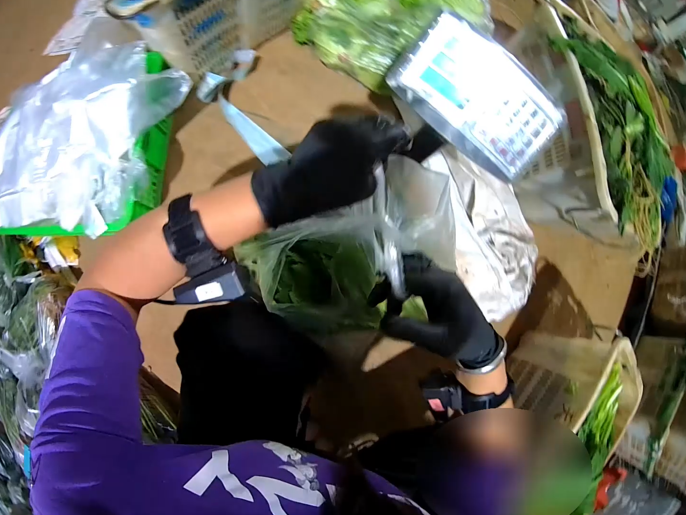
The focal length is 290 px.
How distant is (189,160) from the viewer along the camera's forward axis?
588 mm

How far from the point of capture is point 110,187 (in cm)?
37.8

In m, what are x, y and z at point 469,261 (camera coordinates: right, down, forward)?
(0.312, 0.011, 0.680)

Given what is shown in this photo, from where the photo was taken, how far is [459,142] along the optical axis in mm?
380

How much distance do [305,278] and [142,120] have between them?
0.412 meters

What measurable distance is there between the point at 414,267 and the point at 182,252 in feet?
0.639

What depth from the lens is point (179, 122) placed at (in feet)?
1.957

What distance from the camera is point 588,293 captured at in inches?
33.69

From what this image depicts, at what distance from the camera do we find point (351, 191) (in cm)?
23.3

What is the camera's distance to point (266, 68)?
0.618 m

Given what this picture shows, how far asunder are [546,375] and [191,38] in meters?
1.081

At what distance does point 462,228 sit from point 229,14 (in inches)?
28.30

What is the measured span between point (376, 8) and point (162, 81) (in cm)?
53.5

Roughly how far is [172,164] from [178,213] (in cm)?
49.1

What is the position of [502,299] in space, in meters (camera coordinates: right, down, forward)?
(0.427, 0.113, 0.695)

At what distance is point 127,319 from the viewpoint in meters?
0.196

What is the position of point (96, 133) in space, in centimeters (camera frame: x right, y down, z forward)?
(-44.0, -22.2, 35.1)

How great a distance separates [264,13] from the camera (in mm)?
491
